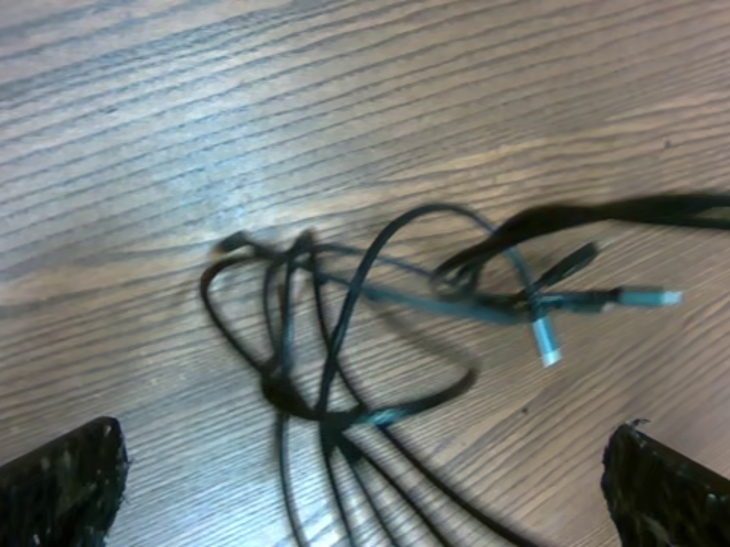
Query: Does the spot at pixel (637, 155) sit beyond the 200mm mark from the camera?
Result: yep
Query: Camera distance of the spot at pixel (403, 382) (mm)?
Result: 291mm
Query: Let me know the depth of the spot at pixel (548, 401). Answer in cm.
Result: 33.4cm
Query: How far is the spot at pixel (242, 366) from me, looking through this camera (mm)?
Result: 255mm
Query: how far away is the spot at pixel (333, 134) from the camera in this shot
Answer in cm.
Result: 26.6cm
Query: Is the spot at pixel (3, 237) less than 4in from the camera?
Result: nope
